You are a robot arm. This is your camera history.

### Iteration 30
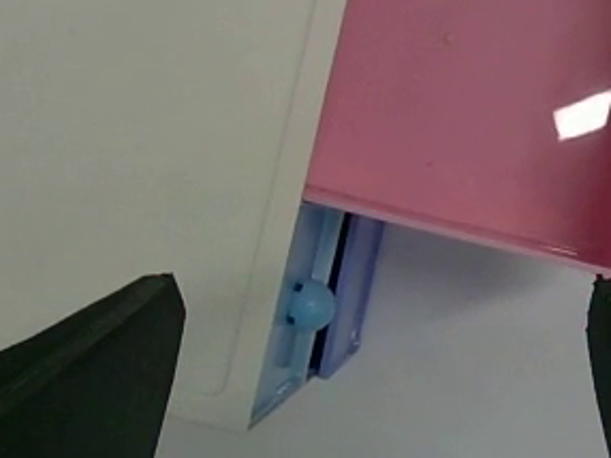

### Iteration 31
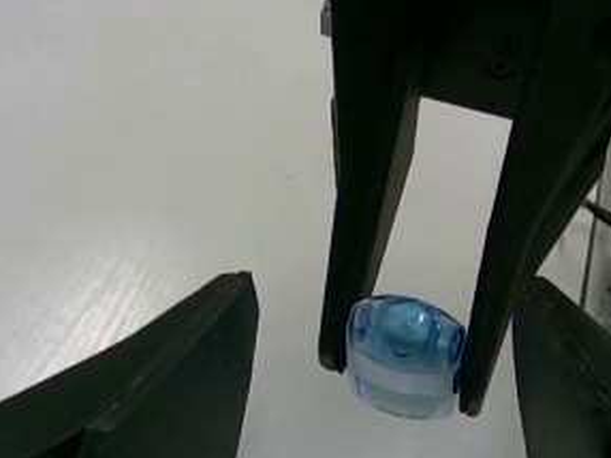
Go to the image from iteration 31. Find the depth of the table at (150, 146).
54.9 centimetres
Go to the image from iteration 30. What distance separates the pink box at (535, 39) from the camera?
31.8 centimetres
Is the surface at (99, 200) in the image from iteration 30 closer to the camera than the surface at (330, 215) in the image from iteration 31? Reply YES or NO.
YES
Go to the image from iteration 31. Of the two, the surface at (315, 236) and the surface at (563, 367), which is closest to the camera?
the surface at (563, 367)
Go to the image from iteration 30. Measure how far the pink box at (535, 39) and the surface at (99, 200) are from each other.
17.3 centimetres
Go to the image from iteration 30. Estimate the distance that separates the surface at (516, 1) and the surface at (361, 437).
22.6 centimetres
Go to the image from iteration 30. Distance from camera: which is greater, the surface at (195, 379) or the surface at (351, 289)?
the surface at (351, 289)
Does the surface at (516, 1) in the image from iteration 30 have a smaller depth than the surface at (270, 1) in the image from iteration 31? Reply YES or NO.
YES
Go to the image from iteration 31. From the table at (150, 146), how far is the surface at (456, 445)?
26.9 centimetres
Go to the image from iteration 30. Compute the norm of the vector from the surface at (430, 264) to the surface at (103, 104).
19.3 centimetres
